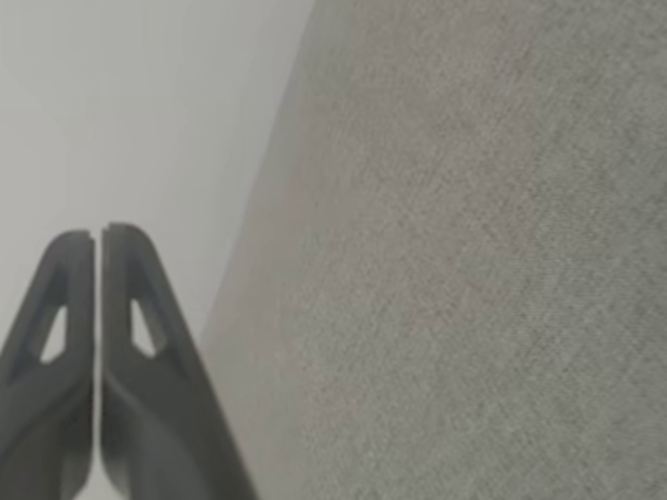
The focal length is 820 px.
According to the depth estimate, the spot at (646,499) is 0.202m from the camera.
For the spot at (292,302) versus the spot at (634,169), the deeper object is the spot at (292,302).
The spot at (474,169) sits 0.255m from the camera.
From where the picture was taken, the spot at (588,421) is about 0.215m away.
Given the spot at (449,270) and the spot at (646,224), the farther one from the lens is the spot at (449,270).
